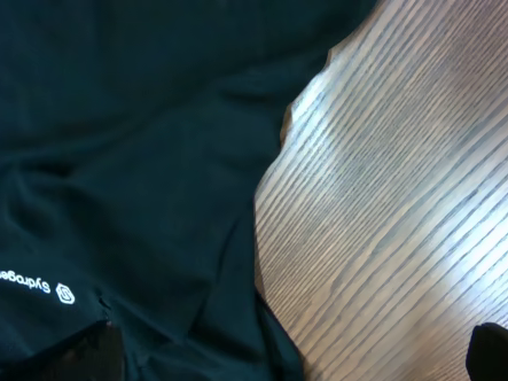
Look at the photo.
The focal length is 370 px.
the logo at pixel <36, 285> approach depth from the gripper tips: 22.5 centimeters.
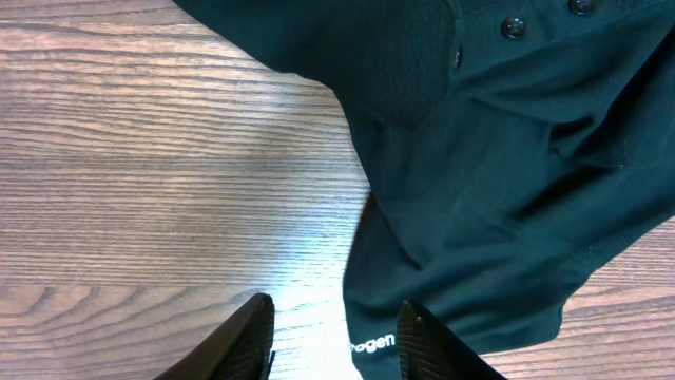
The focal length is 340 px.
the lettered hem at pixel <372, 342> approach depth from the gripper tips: 9.6 centimeters.
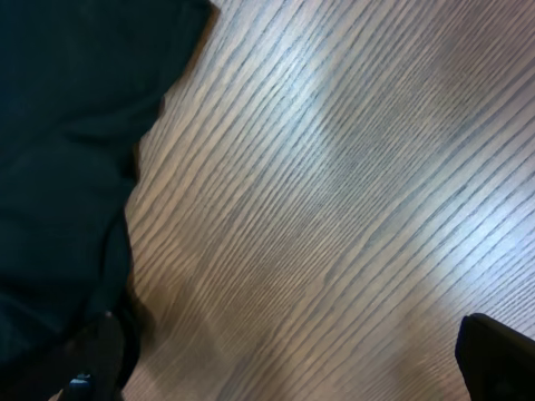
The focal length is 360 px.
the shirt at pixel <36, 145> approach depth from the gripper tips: 22.1 centimeters.
